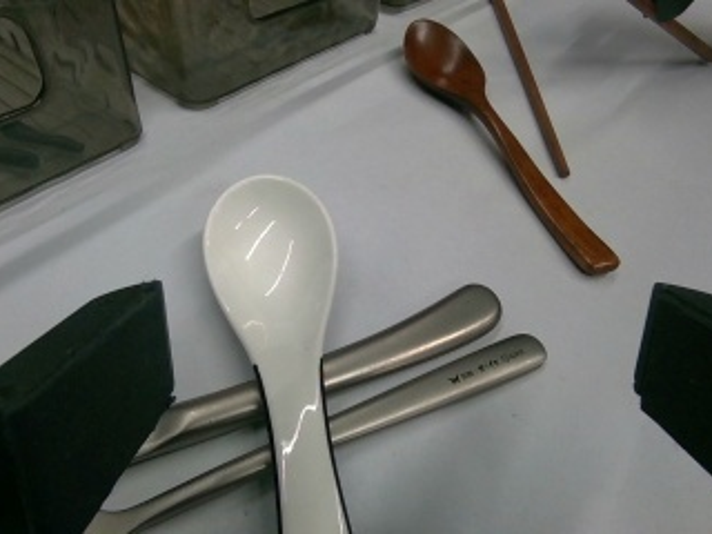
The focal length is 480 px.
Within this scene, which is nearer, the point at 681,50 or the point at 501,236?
the point at 501,236

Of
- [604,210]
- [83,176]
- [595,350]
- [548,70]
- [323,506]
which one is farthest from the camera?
[548,70]

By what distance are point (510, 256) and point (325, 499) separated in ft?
0.392

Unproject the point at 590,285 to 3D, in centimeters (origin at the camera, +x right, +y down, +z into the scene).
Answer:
(9.1, 0.7, 18.5)

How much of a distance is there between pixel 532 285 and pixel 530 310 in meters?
0.012

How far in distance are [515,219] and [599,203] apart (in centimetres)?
4.7

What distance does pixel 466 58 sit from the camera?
10.42 inches

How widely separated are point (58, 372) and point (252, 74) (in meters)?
0.211

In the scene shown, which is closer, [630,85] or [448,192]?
[448,192]

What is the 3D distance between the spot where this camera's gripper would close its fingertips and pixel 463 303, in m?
0.057

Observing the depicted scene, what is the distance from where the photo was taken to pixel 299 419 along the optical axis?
0.121 meters

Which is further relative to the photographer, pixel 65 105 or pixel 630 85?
pixel 630 85

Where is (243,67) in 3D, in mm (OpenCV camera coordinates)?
(-54, -95, 230)

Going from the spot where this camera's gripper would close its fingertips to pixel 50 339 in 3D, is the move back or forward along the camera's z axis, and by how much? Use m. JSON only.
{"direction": "back", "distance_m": 0.049}

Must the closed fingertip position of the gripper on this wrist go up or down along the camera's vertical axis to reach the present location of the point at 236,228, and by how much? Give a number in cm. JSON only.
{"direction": "up", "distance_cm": 2.0}

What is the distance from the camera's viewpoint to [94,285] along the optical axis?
156 millimetres

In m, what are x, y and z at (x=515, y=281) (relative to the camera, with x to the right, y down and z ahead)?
(0.060, 0.005, 0.181)

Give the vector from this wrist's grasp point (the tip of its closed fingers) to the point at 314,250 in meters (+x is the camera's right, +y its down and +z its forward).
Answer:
(-0.024, -0.013, 0.047)

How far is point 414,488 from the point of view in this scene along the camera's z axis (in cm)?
12.8

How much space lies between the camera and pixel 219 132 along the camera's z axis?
0.216 metres

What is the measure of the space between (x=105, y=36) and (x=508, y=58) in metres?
0.235

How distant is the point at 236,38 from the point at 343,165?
3.00 inches

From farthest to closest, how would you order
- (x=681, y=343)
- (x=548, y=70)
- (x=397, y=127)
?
(x=548, y=70)
(x=397, y=127)
(x=681, y=343)

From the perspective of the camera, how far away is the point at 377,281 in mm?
172

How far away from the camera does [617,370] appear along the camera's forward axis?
0.161m

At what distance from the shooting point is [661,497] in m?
0.135

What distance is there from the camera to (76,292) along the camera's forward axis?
15.4 cm
